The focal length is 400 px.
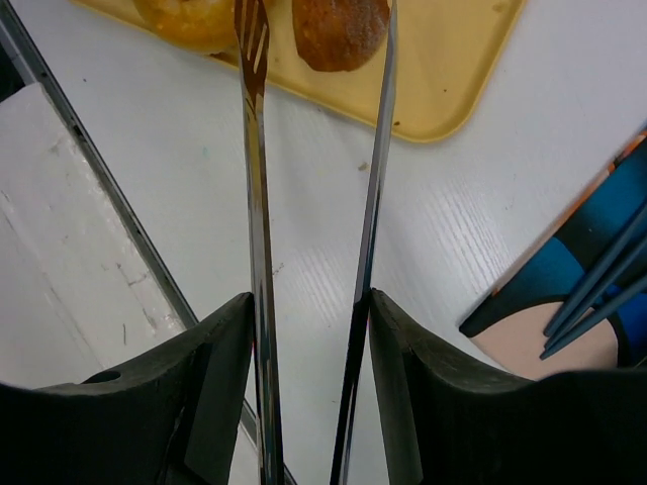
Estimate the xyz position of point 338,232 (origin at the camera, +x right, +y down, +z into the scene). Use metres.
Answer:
(0.009, -0.009, 0.291)

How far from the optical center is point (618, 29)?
0.240m

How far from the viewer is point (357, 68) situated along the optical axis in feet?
0.857

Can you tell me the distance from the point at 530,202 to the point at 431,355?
0.224 m

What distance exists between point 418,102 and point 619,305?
0.193m

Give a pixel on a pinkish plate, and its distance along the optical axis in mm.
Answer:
(516, 336), 287 mm

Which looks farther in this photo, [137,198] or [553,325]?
[137,198]

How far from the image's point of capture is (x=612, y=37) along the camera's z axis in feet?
0.793

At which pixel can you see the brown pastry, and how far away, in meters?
(340, 30), 0.238 meters

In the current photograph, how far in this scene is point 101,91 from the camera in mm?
288

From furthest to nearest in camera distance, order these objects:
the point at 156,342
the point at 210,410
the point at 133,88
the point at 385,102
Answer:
1. the point at 156,342
2. the point at 133,88
3. the point at 385,102
4. the point at 210,410

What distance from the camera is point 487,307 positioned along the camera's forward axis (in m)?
0.285

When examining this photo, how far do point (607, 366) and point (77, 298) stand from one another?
411mm

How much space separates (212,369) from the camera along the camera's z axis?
9.1 cm

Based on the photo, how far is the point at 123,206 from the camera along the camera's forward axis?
0.306m

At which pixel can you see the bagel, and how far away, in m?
(192,15), 0.233 m

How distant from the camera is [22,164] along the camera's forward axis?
1.006 feet

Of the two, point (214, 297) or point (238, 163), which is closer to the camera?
point (238, 163)

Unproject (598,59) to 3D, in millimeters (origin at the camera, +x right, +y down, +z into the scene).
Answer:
(170, -116, 245)

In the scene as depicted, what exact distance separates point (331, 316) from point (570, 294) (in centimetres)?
17.0
